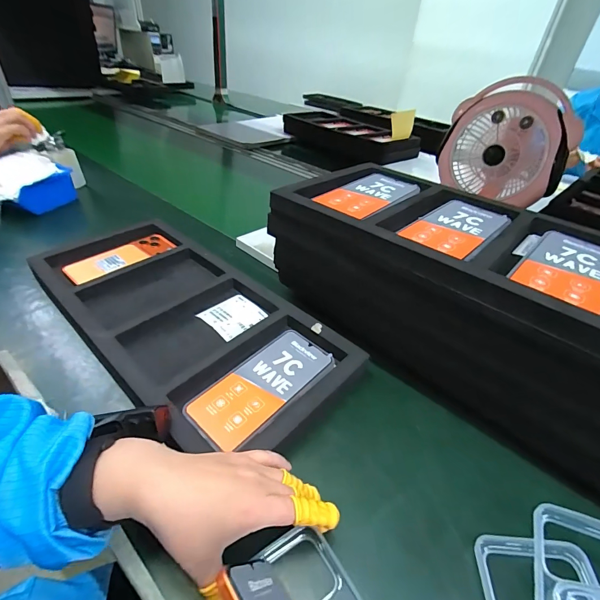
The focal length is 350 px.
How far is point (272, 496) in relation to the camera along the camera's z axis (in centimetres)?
25.5

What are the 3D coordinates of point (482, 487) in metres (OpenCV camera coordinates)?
(0.172, 0.177, 0.325)

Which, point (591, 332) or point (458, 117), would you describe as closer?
point (591, 332)

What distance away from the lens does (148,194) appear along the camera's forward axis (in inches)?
32.12

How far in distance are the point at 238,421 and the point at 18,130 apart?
0.743 m

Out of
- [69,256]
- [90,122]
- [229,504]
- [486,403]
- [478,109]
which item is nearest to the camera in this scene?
[229,504]

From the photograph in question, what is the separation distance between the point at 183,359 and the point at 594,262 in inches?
17.66

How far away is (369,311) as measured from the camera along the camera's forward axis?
42.3 centimetres

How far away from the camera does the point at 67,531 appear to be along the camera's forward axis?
23.0cm

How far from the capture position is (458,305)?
323 mm

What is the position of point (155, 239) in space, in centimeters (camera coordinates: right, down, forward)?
(-25.4, -10.6, 60.6)

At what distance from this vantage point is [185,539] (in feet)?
0.766

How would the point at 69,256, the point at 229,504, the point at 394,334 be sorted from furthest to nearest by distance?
the point at 69,256, the point at 394,334, the point at 229,504

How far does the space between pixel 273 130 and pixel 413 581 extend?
4.487ft

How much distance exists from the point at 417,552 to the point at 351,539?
0.056m

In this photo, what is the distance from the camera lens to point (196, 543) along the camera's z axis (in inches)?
9.21

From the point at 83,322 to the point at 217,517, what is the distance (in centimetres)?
31.7

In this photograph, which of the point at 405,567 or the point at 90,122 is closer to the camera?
the point at 405,567

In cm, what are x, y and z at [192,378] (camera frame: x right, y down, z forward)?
(-11.7, 8.6, 37.6)

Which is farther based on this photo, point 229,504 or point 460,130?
point 460,130

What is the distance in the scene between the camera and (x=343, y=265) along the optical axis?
40.4 centimetres

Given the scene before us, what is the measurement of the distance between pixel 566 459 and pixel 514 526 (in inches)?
3.22

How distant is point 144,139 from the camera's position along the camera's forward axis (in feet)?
4.097
